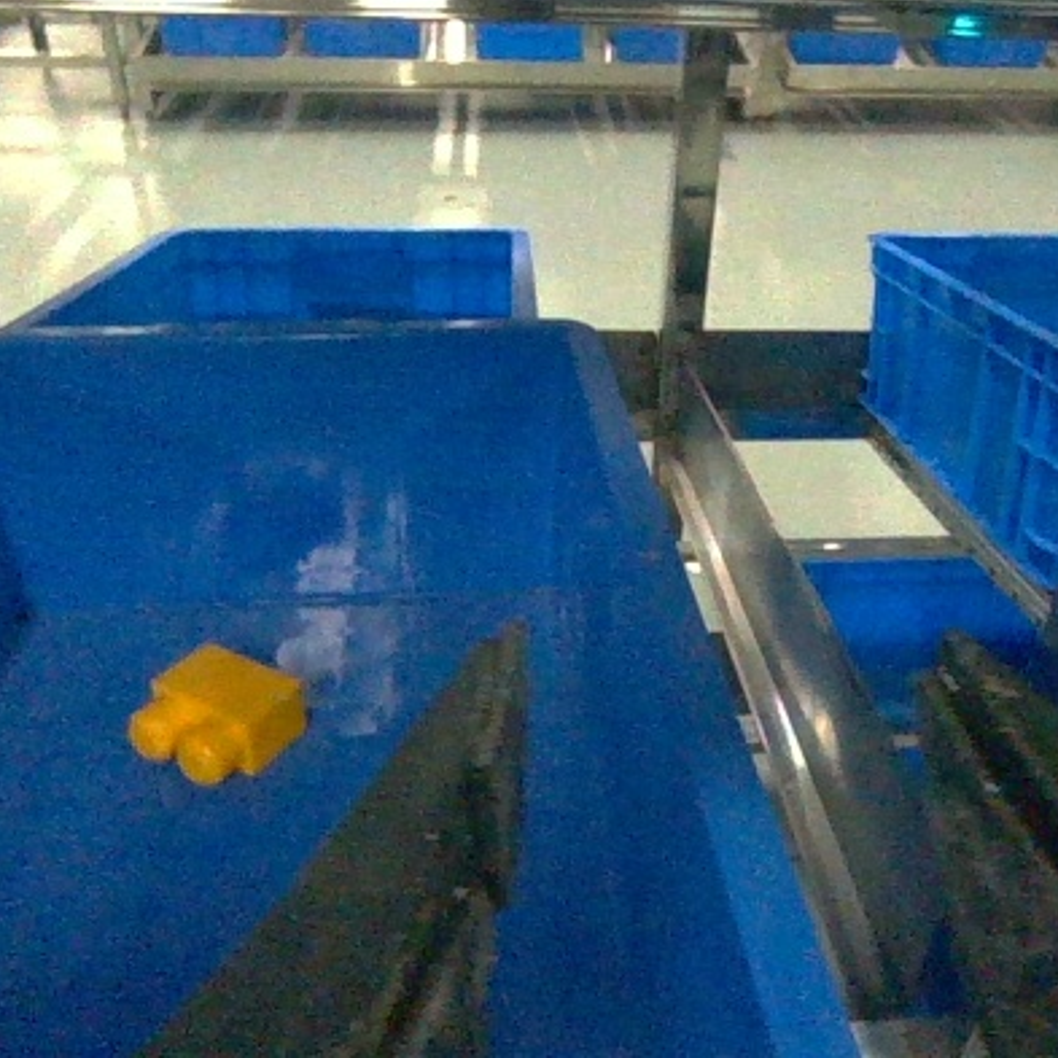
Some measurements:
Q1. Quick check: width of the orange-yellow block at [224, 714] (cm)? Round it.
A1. 7

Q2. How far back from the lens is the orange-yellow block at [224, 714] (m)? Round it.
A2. 0.50

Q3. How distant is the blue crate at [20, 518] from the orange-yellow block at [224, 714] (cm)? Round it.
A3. 19

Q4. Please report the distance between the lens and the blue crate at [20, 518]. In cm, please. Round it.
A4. 59

